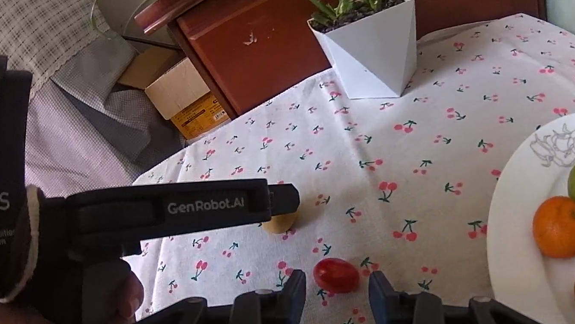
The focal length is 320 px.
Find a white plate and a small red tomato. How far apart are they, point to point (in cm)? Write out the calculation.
White plate: at (523, 172), depth ≈ 16.4 cm
Small red tomato: at (336, 276), depth ≈ 17.1 cm
Offset across the image ≈ 12.4 cm
Depth offset = 17.1 - 16.4 = 0.7 cm
Total distance = √(offset across the image² + depth offset²) = √(12.4² + 0.7²) = 12.4 cm
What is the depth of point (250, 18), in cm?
29.0
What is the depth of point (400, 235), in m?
0.188
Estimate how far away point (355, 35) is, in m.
0.234
